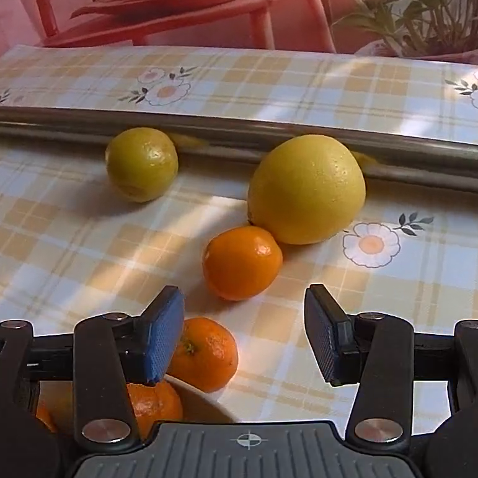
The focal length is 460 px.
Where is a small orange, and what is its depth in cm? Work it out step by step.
Location: (242, 262)
Edge pixels: (205, 280), (277, 244)
Span in pixels = √((277 - 205)² + (280 - 244)²) = 80 px
True span ≈ 3.9 cm
Distance = focal length · true span / span in pixels = 460 · 3.9 / 80 = 22.4 cm
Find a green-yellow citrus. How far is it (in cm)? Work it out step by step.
Location: (141, 164)
Edge pixels: (132, 128), (152, 200)
Span in pixels = √((152 - 132)² + (200 - 128)²) = 75 px
True span ≈ 4.6 cm
Distance = focal length · true span / span in pixels = 460 · 4.6 / 75 = 28.2 cm
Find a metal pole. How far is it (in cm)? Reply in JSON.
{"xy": [451, 150], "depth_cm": 23.8}
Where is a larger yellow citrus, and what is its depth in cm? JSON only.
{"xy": [305, 189], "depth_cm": 21.9}
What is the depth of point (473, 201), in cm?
24.6
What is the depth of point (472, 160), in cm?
23.3
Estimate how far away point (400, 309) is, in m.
0.21
